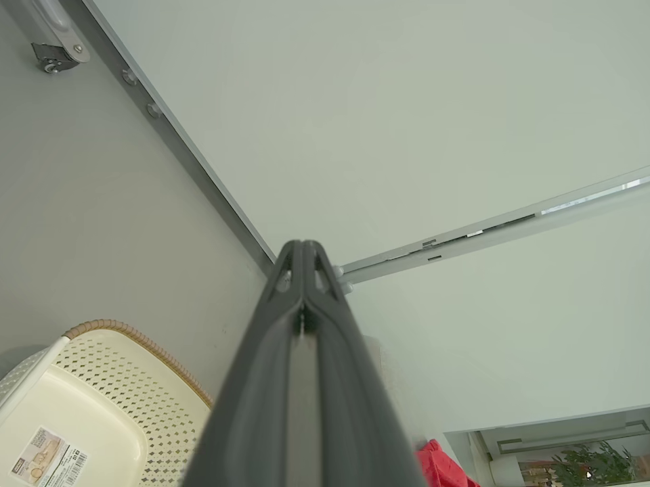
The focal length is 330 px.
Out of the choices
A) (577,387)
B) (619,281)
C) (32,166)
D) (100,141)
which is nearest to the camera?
(32,166)

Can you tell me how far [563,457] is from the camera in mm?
4235

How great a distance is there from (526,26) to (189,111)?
0.67 m

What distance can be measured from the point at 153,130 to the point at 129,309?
1.439 ft

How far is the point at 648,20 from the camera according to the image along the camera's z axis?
1.840 feet

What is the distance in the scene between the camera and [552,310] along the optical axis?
0.99 m

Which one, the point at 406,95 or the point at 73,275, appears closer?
the point at 73,275

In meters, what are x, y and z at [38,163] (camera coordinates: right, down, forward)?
(-0.462, -0.130, 0.476)

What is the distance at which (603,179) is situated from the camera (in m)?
0.75

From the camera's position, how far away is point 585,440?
4115 millimetres

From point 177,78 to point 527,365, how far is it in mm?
1334

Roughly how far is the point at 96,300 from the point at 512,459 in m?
5.61

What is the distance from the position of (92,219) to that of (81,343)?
0.25 metres

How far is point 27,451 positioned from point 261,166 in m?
0.64

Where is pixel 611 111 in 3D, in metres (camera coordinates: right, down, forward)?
(0.559, -0.258, 0.661)

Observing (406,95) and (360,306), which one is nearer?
(406,95)

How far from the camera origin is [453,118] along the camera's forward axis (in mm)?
687

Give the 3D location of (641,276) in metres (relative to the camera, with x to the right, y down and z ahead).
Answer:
(0.818, 0.085, 0.896)

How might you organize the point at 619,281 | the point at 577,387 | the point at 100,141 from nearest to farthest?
the point at 100,141
the point at 619,281
the point at 577,387

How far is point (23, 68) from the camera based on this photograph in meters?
0.49

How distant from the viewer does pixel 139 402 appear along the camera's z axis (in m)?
0.47

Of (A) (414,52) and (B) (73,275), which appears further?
(A) (414,52)

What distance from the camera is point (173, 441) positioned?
19.03 inches
